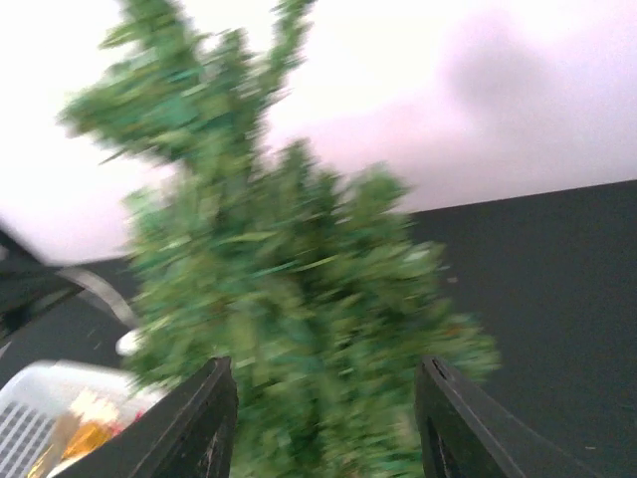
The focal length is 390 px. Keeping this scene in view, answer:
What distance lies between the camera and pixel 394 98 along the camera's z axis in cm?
49.2

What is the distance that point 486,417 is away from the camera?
6.2 centimetres

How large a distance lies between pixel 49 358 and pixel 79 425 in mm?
215

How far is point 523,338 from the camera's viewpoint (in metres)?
0.444

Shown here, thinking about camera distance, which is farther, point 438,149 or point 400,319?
point 438,149

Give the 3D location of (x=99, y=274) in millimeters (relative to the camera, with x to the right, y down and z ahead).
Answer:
(-439, 69, 788)

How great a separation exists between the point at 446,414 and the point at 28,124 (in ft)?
2.348

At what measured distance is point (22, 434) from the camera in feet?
1.621

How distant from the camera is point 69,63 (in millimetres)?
504

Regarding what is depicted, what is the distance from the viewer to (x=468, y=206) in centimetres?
60.3

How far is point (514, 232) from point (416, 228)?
0.450 feet

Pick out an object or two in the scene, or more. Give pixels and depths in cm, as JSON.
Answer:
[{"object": "blurred tree", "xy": [289, 289], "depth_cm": 16.2}]

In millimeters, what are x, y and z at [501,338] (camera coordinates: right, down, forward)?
(218, 114, 452)

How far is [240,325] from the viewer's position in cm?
15.6

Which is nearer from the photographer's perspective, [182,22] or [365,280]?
[182,22]

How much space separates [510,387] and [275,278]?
36.7 centimetres

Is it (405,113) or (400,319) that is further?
(405,113)

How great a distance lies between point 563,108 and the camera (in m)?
0.477
